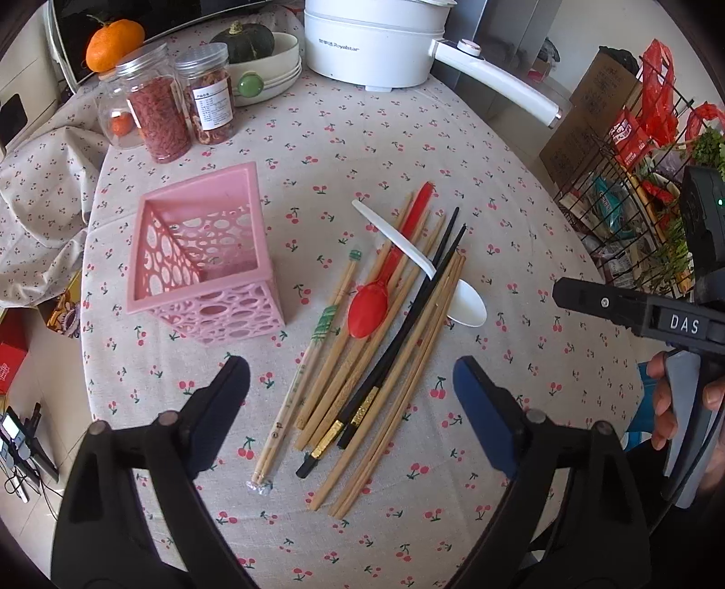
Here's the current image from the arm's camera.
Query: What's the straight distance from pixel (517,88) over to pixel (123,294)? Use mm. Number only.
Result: 530
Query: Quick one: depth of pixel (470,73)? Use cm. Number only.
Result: 28.8
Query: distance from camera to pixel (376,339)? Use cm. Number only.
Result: 20.5
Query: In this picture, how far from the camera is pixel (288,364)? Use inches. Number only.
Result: 7.8
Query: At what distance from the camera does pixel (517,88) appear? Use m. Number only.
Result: 0.261
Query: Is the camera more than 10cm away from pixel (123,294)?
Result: Yes.
